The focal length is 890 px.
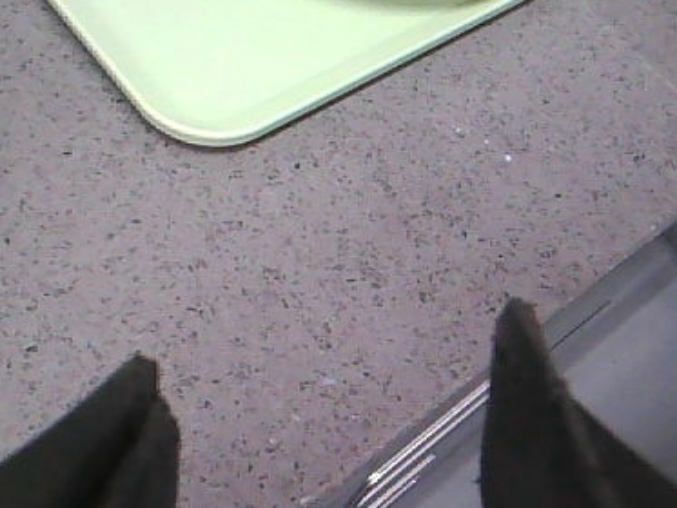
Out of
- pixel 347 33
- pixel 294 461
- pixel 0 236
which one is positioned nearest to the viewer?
pixel 294 461

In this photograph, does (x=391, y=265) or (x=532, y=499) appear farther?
(x=391, y=265)

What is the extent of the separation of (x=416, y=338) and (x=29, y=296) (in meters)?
0.141

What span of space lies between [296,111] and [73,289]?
0.119 metres

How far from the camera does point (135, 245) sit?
0.334 m

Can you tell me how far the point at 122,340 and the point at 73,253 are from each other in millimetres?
40

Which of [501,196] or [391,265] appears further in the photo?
[501,196]

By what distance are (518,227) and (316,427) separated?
12.6 centimetres

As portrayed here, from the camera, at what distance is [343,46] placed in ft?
1.328

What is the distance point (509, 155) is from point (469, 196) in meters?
0.033

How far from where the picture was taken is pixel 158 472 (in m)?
0.112

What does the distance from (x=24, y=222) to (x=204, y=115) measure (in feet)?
0.280

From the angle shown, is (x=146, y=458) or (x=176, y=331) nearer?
(x=146, y=458)

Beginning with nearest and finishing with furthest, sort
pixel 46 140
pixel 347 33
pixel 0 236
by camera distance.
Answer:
pixel 0 236 < pixel 46 140 < pixel 347 33

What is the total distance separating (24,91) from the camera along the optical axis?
361mm

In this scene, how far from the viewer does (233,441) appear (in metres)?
0.303

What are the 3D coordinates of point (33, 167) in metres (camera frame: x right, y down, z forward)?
(-0.117, -0.033, 0.343)

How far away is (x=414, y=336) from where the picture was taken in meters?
0.337

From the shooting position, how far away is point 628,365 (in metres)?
1.130

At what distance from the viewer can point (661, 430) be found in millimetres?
1096

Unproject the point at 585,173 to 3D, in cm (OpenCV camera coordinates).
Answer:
(11.1, -3.6, 39.7)

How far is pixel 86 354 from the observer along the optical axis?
1.015 ft

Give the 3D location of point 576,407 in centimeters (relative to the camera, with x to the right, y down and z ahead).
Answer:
(2.7, 1.8, 10.3)
